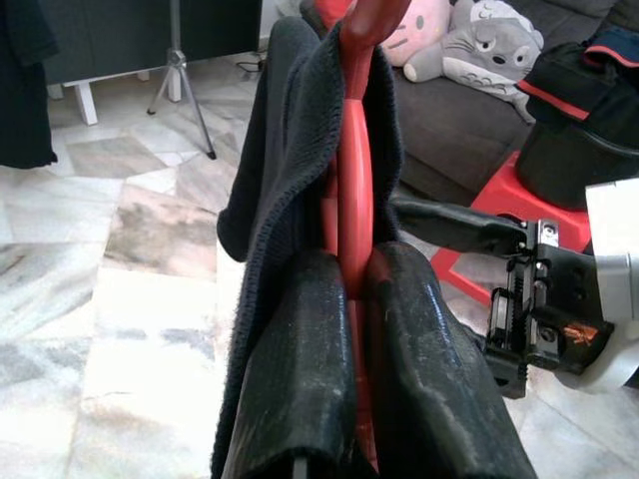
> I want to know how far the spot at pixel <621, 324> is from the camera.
Looks like 0.148 metres.
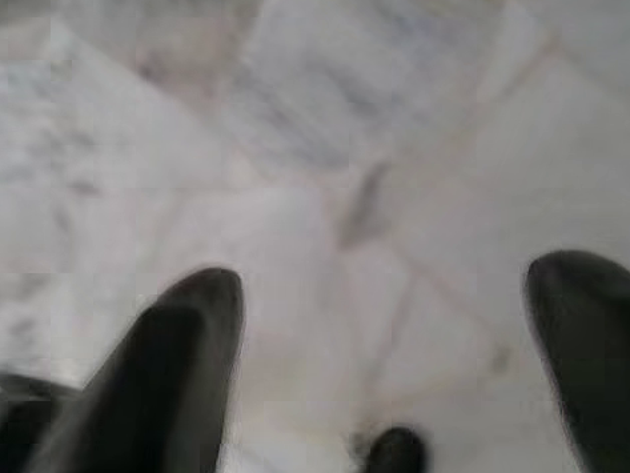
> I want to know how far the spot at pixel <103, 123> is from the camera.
Looks like 0.801 metres.
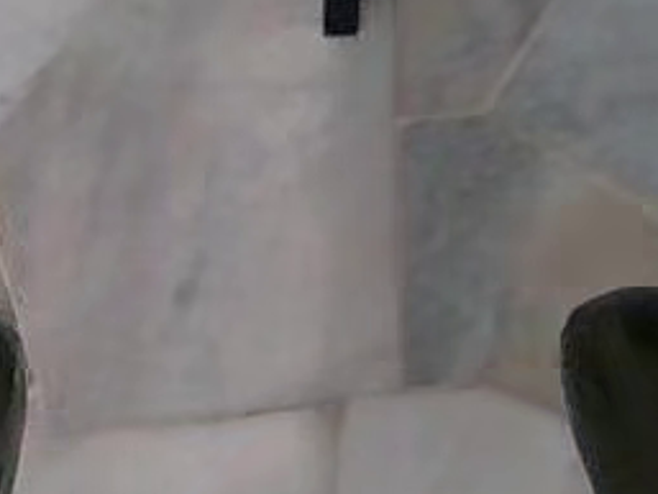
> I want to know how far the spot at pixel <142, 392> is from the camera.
Looks like 0.665 metres.
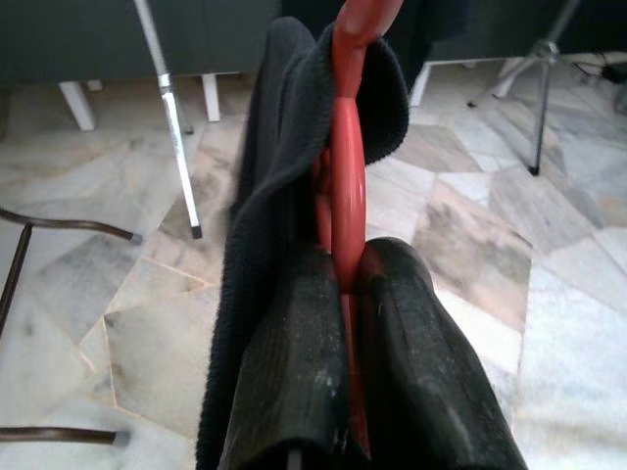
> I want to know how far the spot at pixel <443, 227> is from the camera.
Looks like 1.104 metres.
